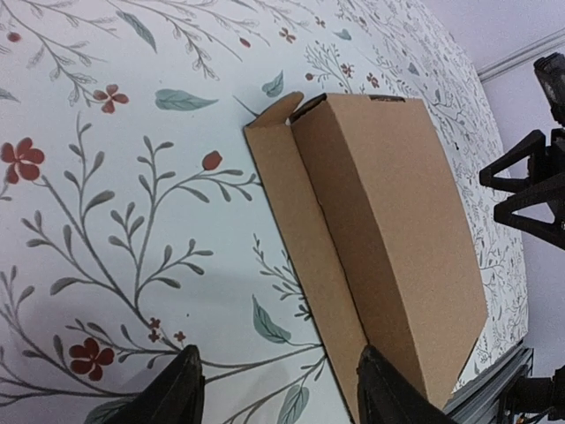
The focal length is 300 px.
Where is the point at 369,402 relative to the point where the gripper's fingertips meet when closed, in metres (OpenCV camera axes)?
(0.028, 0.010, -0.012)

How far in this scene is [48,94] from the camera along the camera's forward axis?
0.093 meters

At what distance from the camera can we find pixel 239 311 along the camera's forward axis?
0.401ft

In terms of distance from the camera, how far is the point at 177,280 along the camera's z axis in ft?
0.363

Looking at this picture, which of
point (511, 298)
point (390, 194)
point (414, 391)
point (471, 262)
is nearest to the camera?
point (414, 391)

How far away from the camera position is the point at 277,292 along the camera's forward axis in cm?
13.5

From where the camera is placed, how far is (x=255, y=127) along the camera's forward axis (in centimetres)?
14.8

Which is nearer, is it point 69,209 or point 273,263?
point 69,209

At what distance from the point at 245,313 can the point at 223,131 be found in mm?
84

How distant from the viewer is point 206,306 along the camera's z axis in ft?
0.376

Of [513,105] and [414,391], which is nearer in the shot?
[414,391]

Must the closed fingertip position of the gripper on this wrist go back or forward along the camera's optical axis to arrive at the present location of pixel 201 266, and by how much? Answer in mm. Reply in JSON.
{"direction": "forward", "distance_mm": 25}

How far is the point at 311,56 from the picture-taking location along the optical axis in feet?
0.647

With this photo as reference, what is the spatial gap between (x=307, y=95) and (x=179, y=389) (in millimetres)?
171

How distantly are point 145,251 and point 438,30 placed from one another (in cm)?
68.2

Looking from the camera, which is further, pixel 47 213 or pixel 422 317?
pixel 422 317

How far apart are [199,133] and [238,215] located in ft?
0.137

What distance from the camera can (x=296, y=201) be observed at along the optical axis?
0.500ft

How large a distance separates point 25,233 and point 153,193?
5.4 cm

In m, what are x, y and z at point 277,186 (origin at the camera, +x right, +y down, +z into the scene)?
(-0.001, -0.010, 0.148)

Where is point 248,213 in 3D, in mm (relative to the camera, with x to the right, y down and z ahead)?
(-14, 3, 137)

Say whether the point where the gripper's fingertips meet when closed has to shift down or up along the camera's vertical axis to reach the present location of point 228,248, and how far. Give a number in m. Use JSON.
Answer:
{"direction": "up", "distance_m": 0.035}

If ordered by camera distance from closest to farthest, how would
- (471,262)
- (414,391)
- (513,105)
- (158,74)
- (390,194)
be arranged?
1. (414,391)
2. (158,74)
3. (390,194)
4. (471,262)
5. (513,105)

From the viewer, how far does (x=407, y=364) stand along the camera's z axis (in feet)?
0.461

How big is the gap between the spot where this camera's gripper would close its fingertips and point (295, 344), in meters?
0.043

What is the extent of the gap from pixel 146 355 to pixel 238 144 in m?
0.102

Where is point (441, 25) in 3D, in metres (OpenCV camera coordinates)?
(0.388, -0.437, 0.561)
